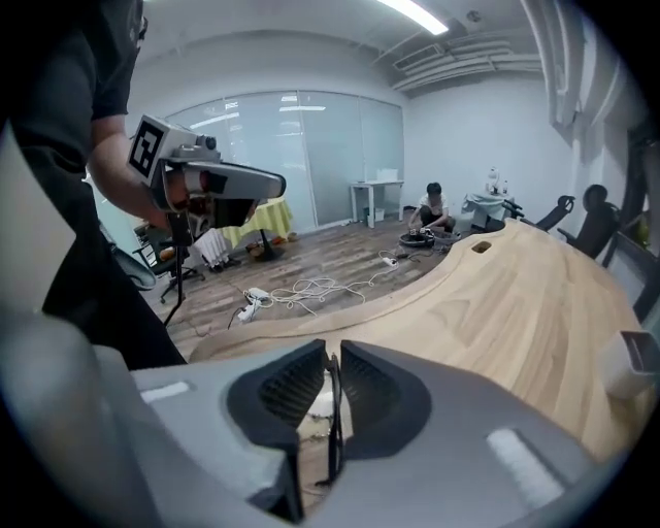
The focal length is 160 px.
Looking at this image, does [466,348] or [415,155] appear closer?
[466,348]

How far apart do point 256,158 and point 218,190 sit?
104.50 inches

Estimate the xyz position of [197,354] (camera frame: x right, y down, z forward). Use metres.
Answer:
(-0.203, 0.139, 0.171)

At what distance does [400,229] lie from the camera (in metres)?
2.581

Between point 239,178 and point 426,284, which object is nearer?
point 239,178

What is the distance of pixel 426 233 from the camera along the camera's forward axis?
76.58 inches

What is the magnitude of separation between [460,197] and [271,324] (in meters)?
3.514

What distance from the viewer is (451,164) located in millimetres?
2195

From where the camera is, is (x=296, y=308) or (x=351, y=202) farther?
(x=351, y=202)

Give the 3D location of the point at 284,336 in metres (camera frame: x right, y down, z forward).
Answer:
(-0.067, 0.105, 0.203)

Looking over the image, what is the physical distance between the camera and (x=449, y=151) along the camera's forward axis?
6.931 ft

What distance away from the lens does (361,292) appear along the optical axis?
4.646 feet

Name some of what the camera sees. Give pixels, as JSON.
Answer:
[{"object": "glasses", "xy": [334, 428]}]

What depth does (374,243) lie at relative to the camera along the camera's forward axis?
87.38 inches

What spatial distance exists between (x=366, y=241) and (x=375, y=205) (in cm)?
122.3

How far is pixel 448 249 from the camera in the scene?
5.724 feet

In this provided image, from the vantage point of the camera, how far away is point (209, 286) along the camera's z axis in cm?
168.2

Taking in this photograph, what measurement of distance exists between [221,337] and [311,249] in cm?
210.0
